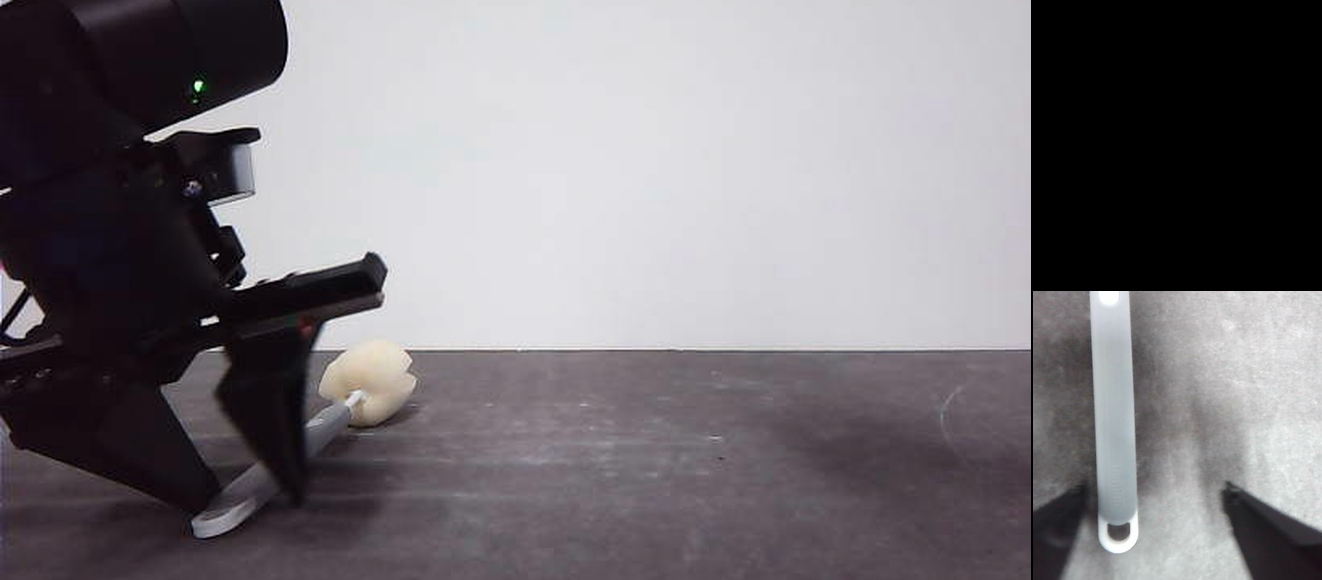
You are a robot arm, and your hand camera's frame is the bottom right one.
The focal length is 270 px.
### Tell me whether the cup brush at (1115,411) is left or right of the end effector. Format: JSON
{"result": "left"}

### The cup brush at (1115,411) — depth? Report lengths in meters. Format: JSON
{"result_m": 0.13}

